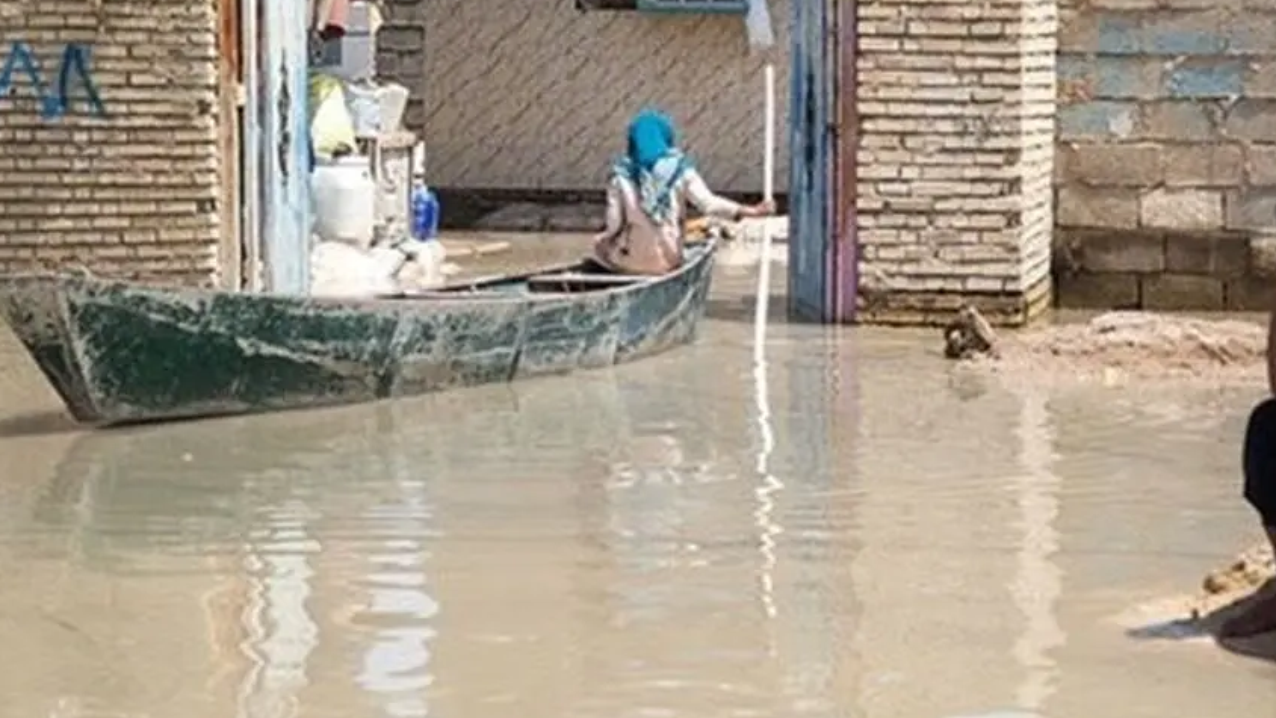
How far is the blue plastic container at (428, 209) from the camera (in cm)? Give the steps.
Endpoints: (423, 183), (421, 242)
Real size: about 37.9 cm
Apparent size = sqrt((423 - 421)^2 + (242 - 183)^2) = 59 px
Focal length: about 3270 px
Depth = focal length * real size / apparent size = 3270 * 37.9 / 59 = 2100.6 cm
